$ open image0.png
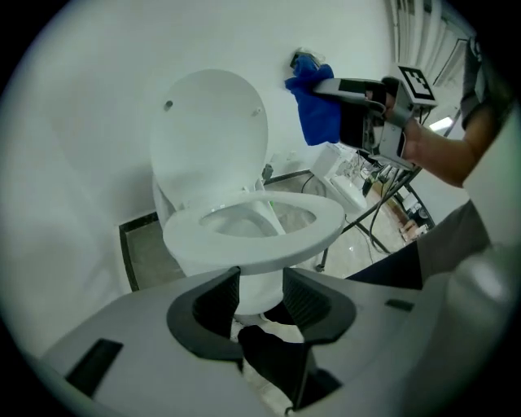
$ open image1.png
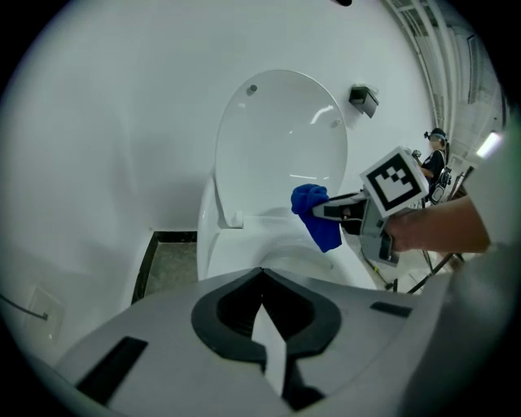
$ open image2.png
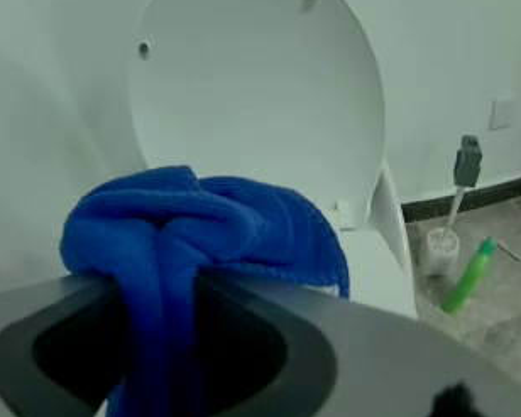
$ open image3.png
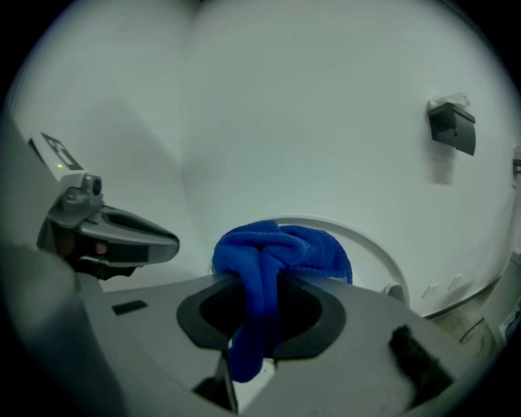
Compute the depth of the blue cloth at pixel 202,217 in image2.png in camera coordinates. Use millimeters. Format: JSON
{"result_mm": 99}
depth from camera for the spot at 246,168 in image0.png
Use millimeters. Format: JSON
{"result_mm": 449}
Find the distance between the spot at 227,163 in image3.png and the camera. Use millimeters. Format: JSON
{"result_mm": 441}
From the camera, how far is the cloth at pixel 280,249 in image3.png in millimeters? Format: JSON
{"result_mm": 92}
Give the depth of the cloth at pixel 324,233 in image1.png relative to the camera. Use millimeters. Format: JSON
{"result_mm": 225}
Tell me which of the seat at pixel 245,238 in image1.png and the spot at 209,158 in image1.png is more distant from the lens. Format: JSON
{"result": "spot at 209,158 in image1.png"}
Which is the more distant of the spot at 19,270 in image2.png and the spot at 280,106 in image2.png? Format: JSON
{"result": "spot at 19,270 in image2.png"}
